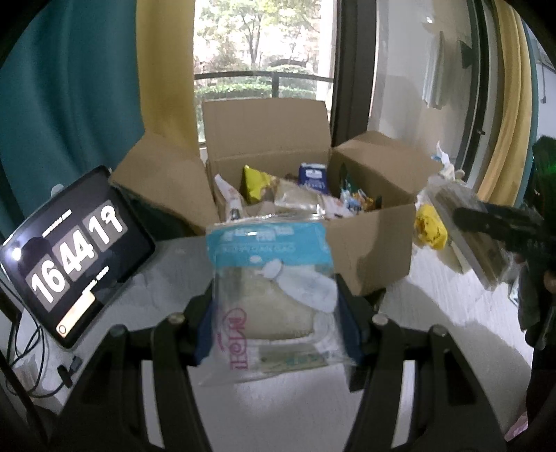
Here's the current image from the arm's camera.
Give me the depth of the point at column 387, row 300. 26.8 cm
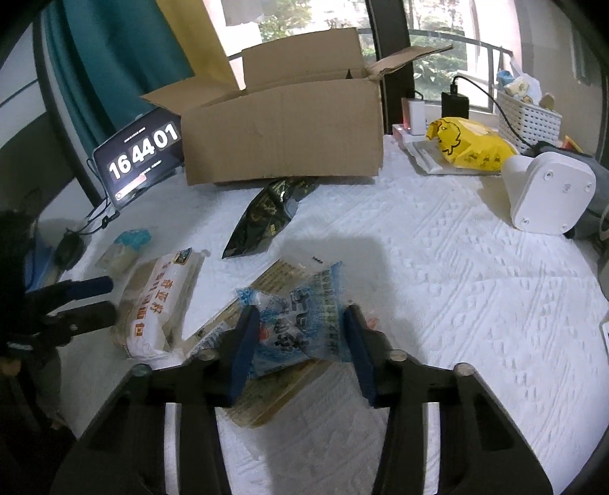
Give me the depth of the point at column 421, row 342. 13.0 cm
